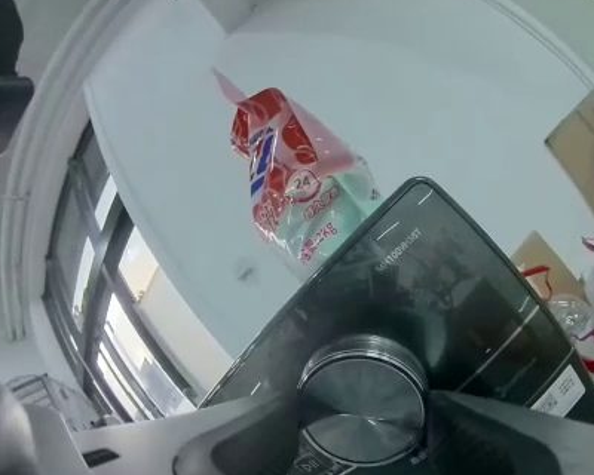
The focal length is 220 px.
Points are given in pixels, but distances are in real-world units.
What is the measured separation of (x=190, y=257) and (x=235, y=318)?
0.405 meters

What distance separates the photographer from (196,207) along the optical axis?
1.203 metres

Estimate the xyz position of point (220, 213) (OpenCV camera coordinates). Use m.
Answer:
(-0.374, -0.123, 1.138)

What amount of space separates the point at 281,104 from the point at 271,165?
2.41 inches

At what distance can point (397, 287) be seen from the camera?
0.314ft

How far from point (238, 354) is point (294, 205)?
1.116 meters

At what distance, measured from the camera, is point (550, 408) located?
0.156ft

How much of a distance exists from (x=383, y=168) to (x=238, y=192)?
26.27 inches

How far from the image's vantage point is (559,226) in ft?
1.813

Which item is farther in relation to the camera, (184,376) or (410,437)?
(184,376)

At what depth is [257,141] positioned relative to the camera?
27.5 cm

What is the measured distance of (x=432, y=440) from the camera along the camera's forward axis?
0.064m

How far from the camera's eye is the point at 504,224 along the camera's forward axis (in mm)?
661

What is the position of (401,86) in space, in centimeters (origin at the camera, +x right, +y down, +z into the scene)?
(41.7, -69.6, 86.2)

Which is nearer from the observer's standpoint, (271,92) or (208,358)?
(271,92)

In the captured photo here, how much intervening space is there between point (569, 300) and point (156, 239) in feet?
6.092

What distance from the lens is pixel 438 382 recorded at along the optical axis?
79 mm

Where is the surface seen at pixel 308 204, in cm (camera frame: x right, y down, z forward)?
(0.8, -2.7, 18.4)

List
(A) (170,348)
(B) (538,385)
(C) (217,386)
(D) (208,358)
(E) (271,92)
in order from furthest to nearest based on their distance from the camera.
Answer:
(A) (170,348) → (D) (208,358) → (E) (271,92) → (C) (217,386) → (B) (538,385)

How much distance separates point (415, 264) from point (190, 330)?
1932 millimetres

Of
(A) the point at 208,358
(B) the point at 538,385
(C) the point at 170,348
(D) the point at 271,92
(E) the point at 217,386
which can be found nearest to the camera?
(B) the point at 538,385

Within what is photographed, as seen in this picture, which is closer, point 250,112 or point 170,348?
point 250,112

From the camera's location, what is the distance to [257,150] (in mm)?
272
